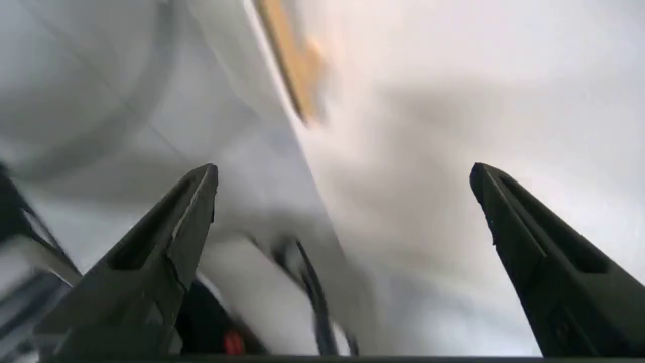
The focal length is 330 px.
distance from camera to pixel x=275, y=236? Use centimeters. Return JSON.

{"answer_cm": 78}

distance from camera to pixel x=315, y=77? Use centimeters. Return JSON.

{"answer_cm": 39}

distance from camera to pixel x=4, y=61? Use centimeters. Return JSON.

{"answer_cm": 47}

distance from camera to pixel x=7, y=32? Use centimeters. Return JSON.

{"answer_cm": 44}

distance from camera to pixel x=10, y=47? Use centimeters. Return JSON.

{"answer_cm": 46}

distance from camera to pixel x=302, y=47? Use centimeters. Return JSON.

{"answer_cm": 36}

